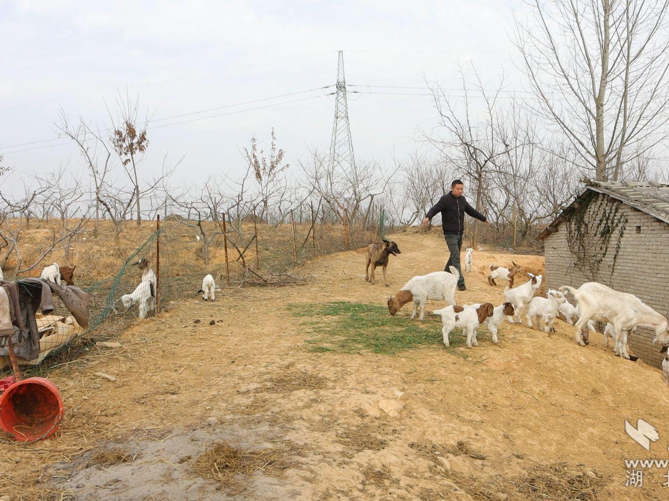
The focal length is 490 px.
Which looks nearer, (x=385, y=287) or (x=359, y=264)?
(x=385, y=287)

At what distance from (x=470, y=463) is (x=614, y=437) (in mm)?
2129

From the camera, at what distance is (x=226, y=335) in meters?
7.71

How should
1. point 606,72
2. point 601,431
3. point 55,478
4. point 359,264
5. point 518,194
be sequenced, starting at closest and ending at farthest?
point 55,478, point 601,431, point 606,72, point 359,264, point 518,194

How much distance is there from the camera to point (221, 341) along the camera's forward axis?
24.2 feet

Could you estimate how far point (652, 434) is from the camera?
5554 millimetres

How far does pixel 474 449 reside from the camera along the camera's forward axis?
14.9 feet

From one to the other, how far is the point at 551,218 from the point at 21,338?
82.0ft

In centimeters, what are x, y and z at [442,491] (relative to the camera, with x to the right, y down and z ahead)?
(83, 184, 372)

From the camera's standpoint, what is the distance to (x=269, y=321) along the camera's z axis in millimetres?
8558

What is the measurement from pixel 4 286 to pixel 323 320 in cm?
466

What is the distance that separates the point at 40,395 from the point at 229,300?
6.06 metres

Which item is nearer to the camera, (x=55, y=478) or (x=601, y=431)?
(x=55, y=478)

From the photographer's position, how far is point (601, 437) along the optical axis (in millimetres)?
5229

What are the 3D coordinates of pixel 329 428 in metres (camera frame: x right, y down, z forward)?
(-0.04, 1.64, 4.51)

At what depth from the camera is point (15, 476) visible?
361 cm

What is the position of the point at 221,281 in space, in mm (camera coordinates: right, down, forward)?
(-2879, 807, 12683)

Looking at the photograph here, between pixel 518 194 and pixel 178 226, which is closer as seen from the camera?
pixel 178 226

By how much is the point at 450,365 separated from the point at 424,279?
2.15 m

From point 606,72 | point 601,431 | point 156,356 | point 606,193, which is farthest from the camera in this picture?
point 606,72

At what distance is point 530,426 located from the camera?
16.9 ft

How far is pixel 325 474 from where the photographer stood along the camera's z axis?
368cm

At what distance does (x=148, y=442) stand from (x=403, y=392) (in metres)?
2.58
